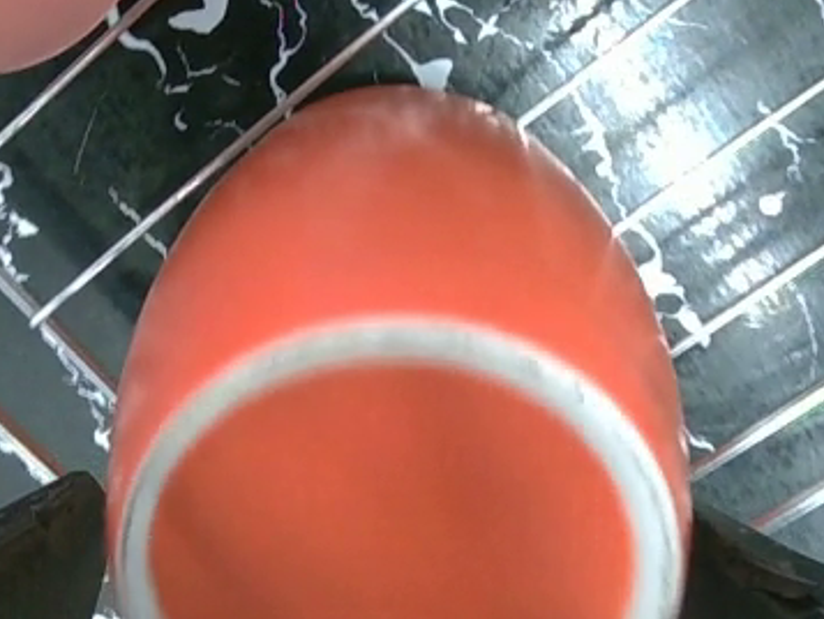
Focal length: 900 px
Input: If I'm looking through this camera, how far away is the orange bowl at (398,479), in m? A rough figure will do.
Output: 0.09 metres.
